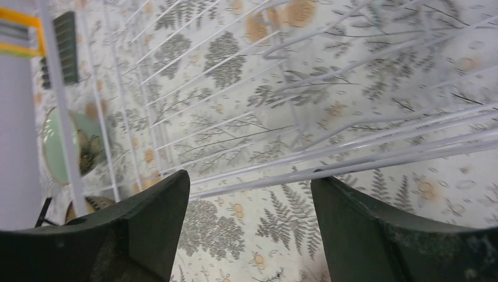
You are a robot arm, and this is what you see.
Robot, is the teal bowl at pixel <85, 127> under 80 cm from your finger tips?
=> yes
